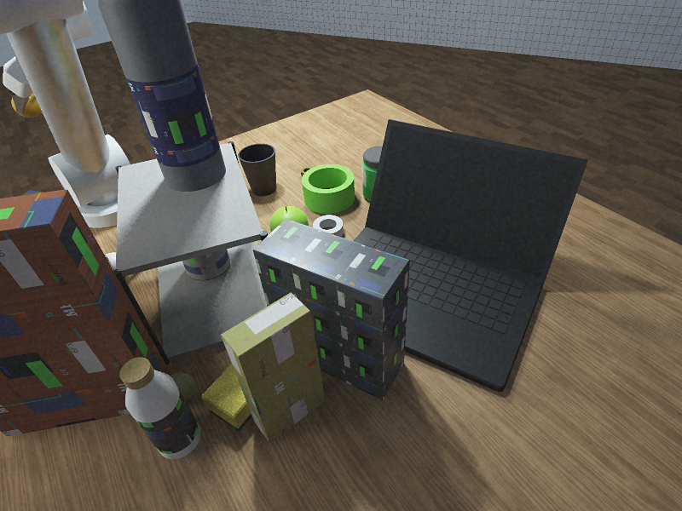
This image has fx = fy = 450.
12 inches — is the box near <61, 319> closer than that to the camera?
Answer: No.
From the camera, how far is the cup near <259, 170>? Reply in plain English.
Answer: About 34.8 inches.
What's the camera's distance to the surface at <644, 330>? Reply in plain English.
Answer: Estimated at 25.0 inches.
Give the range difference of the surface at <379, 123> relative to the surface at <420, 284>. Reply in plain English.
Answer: Around 17.0 inches deeper.
